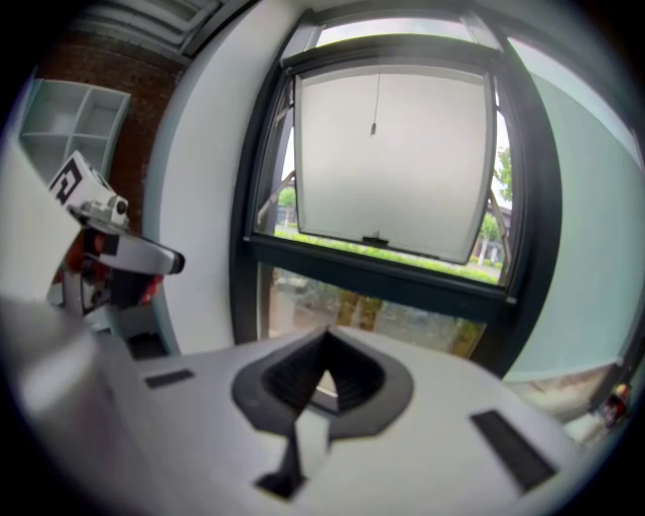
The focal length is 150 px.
[INFO] viewer distance to the small end weight at (374, 127): 0.467 metres
[INFO] the spot at (310, 274) depth: 0.433 metres
[INFO] the spot at (395, 158) compared to the spot at (355, 209), nearer: the spot at (395, 158)
[INFO] range to the frosted pane at (388, 161): 0.508 metres
[INFO] measured depth of the spot at (229, 212): 0.493 metres
